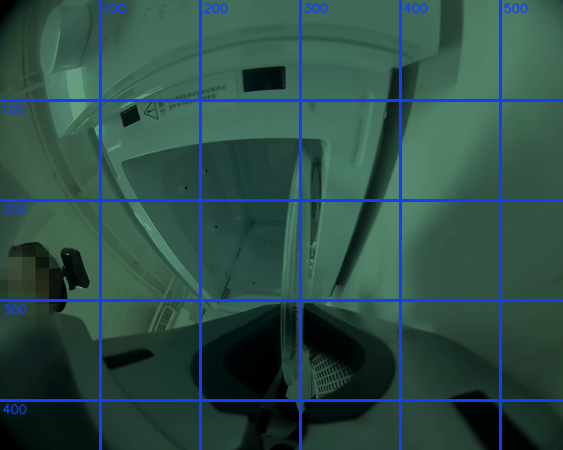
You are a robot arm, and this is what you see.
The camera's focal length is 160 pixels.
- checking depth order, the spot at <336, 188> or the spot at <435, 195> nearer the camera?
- In the depth comparison of the spot at <336, 188> and the spot at <435, 195>, the closer one is the spot at <435, 195>.
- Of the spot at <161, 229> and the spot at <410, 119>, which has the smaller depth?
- Comparing the spot at <161, 229> with the spot at <410, 119>, the nearer to the camera is the spot at <410, 119>.
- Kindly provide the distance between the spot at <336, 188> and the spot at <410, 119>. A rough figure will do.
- The spot at <336, 188> and the spot at <410, 119> are 7cm apart.
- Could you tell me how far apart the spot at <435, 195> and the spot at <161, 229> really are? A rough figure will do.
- Going straight from the spot at <435, 195> to the spot at <161, 229> covers 24cm.
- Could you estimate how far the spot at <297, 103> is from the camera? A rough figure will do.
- The camera is separated from the spot at <297, 103> by 7cm.
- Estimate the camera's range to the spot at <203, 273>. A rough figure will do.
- Seen from the camera, the spot at <203, 273> lies at a depth of 24cm.
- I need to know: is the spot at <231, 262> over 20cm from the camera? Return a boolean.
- True
